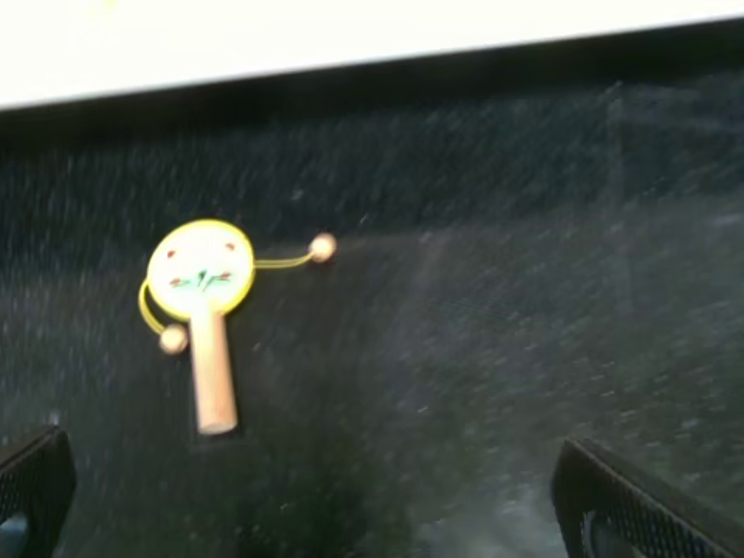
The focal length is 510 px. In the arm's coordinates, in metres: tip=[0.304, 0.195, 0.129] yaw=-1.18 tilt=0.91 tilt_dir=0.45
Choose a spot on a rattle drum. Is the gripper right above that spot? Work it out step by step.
Rattle drum: pixel (202, 295)
Where the gripper would land: (333, 473)
Error right in the picture: about -0.063 m
Error up in the picture: about 0.077 m
Picture right, in the arm's axes = (cos(yaw), sin(yaw)) = (cos(-1.18), sin(-1.18)) = (0.381, -0.925)
Picture up, in the arm's axes = (-sin(yaw), cos(yaw)) = (0.925, 0.381)
Move = error right * picture right + error up * picture up = -0.063 * (0.381, -0.925) + 0.077 * (0.925, 0.381) = (0.047, 0.088) m
New position = tip + move = (0.304, 0.195) + (0.047, 0.088) = (0.351, 0.283) m
Length of the move = sqrt(0.047^2 + 0.088^2) = 0.100 m
Lined up (within 0.02 m)? 0.100 >= 0.02, so no
